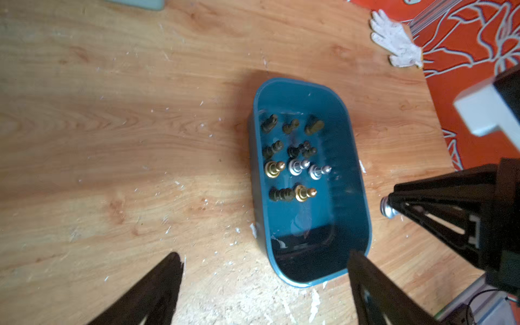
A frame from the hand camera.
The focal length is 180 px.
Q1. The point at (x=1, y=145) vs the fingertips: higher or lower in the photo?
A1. Higher

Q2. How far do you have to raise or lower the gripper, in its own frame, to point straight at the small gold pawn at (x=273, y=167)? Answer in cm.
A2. 4.8 cm down

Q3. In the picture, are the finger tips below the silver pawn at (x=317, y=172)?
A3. Yes

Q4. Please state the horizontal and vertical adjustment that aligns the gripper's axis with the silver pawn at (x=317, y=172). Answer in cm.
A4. 9.2 cm right and 7.1 cm down

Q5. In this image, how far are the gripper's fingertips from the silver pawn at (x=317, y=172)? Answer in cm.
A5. 23.3 cm

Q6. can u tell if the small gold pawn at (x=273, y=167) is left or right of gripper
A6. Right

